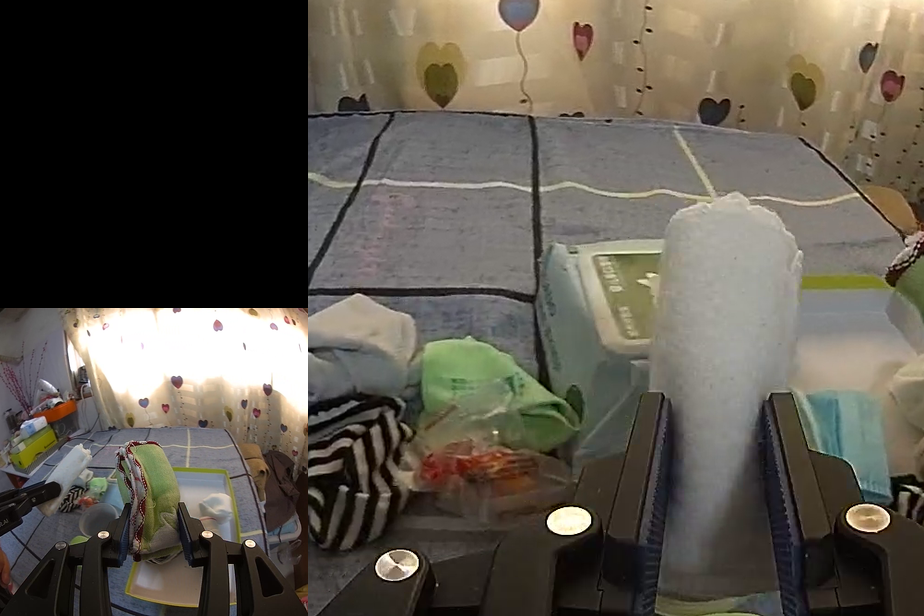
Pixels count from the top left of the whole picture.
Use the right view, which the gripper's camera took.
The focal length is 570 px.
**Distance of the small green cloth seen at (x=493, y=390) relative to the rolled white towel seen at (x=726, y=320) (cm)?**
Estimated: 17.9 cm.

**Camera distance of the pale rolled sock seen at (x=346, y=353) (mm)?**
Roughly 263 mm.

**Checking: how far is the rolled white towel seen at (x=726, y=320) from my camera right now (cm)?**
About 12.8 cm from the camera.

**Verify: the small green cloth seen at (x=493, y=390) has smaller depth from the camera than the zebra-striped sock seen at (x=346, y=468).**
no

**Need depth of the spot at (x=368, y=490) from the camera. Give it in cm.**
It's about 23.6 cm away.

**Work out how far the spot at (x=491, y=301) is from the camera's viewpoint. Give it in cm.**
About 35.8 cm.

